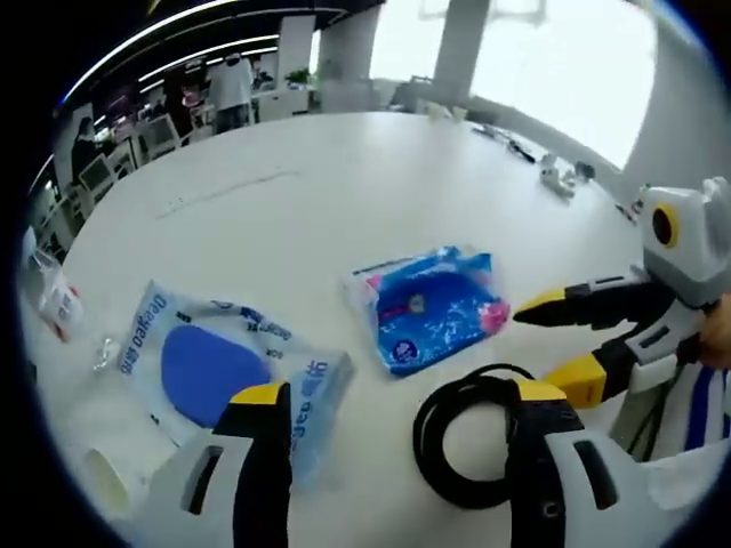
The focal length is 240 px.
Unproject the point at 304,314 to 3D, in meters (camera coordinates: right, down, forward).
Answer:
(-0.071, 0.028, 0.196)

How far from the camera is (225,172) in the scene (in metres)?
0.373

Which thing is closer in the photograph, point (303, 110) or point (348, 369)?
point (348, 369)

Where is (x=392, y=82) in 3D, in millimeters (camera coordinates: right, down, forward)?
(51, -2463, 2265)

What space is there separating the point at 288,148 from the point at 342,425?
21.78 inches

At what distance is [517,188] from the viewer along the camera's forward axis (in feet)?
1.536

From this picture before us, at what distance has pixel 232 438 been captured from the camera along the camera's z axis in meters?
0.058

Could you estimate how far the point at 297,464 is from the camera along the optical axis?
0.103 m

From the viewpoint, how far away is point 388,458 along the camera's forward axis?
12.9 cm

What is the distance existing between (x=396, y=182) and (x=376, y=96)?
194.4 cm

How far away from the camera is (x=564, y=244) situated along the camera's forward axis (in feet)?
1.112

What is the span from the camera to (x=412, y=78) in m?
1.677

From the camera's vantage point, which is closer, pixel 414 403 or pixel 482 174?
pixel 414 403

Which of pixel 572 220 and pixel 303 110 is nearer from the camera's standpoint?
pixel 572 220

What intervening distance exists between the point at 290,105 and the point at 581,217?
123.58 inches

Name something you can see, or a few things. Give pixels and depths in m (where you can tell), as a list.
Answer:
- white table (343,183): 0.359 m
- blue packet (432,309): 0.204 m
- coiled black cable (428,445)

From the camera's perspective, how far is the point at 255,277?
8.45 inches

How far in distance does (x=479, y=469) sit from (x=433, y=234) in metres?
0.256
